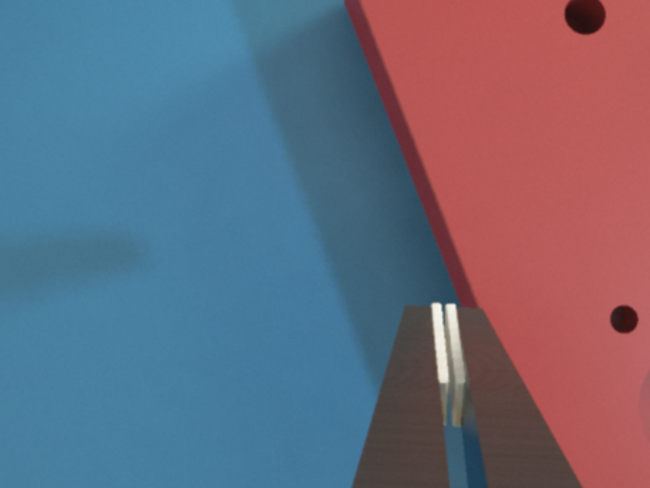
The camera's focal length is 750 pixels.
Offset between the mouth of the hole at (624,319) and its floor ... 0.4 in
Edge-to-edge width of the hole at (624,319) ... 0.3 in
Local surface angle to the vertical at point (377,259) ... 90°
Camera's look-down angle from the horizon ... 87°
